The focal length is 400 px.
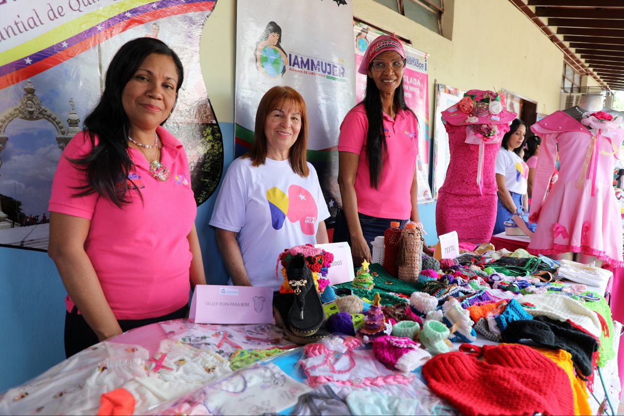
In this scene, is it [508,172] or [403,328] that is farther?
[508,172]

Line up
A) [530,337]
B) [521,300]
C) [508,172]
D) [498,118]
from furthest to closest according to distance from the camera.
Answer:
1. [508,172]
2. [498,118]
3. [521,300]
4. [530,337]

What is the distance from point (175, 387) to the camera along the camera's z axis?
0.86 m

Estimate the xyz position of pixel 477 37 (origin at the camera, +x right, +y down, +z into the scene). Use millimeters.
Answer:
(2085, -2153, 5016)

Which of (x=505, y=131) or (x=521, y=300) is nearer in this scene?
(x=521, y=300)

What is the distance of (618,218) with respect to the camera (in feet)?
8.70

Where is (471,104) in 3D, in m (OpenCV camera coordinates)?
(1.08, -0.71, 2.69)

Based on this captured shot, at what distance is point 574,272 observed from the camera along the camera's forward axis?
185 cm

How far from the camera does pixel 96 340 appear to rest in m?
1.23

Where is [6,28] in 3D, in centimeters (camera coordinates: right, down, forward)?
(-105, -62, 137)

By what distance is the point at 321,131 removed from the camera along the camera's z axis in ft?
8.61

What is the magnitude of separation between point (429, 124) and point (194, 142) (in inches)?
113

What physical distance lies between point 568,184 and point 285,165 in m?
2.08

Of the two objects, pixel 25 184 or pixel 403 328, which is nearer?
pixel 403 328

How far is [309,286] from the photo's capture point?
1.15 meters

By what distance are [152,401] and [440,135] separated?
4102 millimetres

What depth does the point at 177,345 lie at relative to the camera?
1.02 metres

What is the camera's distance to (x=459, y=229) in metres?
2.88

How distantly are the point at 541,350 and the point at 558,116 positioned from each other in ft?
7.45

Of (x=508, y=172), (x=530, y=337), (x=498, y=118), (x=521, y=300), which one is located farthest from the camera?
(x=508, y=172)

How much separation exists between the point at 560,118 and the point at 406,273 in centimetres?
196

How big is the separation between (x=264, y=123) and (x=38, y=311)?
1181 mm

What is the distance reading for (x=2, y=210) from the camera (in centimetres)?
142
